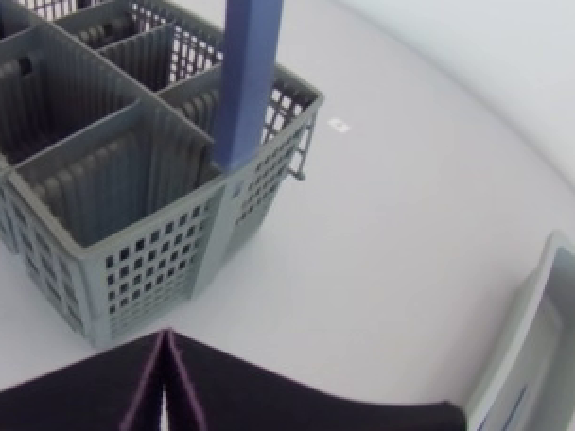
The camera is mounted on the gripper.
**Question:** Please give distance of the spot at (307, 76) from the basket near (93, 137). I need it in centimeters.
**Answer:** 30.7 centimeters.

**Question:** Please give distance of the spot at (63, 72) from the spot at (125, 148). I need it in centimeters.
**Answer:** 7.4 centimeters.

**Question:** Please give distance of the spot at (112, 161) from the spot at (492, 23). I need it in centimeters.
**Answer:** 53.1 centimeters.

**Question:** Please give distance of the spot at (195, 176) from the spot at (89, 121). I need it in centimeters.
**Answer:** 8.2 centimeters.

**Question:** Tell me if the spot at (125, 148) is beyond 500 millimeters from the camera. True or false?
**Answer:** False.

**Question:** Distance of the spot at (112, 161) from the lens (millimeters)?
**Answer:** 190 millimeters.

